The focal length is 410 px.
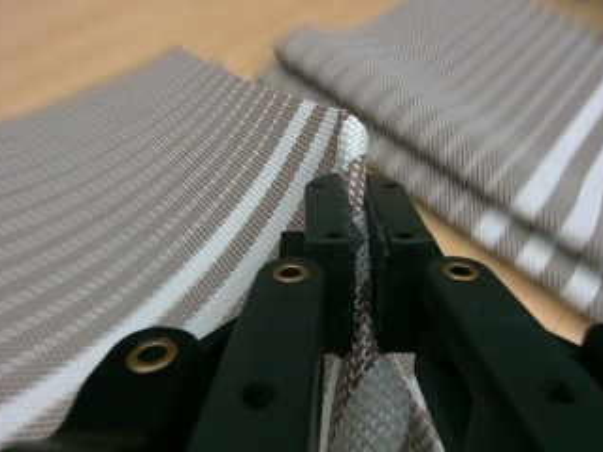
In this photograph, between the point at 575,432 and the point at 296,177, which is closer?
the point at 575,432

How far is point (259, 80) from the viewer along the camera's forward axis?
0.250 metres

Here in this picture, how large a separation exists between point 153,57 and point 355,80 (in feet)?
0.440

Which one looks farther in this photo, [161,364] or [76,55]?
[76,55]

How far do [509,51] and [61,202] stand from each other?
0.301 metres

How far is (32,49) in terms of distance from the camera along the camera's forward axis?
265 mm

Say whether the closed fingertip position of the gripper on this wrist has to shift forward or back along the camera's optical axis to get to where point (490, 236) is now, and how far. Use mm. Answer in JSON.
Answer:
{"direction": "forward", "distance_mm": 80}

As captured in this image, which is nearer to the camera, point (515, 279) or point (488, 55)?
point (515, 279)

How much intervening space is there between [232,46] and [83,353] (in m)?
0.207

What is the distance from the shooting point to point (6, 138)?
22.3cm

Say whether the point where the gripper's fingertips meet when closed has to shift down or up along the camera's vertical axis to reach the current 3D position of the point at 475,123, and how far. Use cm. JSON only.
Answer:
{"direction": "up", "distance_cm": 5.2}

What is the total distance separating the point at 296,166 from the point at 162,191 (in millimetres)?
68

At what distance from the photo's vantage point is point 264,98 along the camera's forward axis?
247 mm

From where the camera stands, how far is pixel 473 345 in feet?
0.194

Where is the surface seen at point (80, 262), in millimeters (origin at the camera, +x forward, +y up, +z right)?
(186, -16, -97)

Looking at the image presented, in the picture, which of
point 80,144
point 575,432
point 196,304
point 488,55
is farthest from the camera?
point 488,55

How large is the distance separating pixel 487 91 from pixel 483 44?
5.3cm

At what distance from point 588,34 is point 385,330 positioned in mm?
344

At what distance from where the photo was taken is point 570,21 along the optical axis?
31.4 centimetres

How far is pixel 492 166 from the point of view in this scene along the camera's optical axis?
19.3 cm

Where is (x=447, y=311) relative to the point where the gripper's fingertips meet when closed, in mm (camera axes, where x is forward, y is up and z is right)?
(-39, -19, 13)

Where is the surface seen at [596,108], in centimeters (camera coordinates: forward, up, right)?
(25.8, 7.8, 19.6)

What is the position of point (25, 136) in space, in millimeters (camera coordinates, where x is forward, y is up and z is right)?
(225, 48, -146)

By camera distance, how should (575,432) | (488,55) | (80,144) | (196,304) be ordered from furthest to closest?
(488,55) > (80,144) > (196,304) > (575,432)

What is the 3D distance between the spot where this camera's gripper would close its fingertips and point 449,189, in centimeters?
11.2

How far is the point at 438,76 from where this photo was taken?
0.265 meters

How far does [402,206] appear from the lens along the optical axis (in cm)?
10.0
